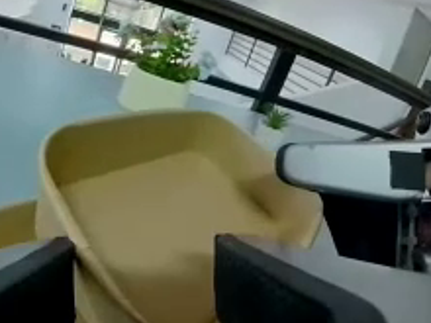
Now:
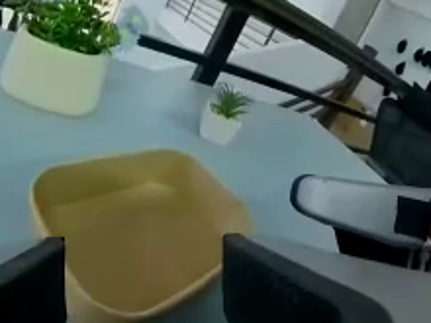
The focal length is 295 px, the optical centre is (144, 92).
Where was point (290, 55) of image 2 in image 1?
[355, 95]
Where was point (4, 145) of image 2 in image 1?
hidden
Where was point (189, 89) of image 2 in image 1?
[246, 115]
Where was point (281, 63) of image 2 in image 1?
[346, 102]
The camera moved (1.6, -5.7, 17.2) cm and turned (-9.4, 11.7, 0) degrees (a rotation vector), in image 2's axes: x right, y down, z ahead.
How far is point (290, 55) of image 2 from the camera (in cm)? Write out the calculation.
In image 1: (355, 95)
Lens distortion: too large to triangulate
Depth: about 290.2 cm
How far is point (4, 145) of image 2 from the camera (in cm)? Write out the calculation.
In image 1: hidden, so can't triangulate
Depth: about 25.7 cm
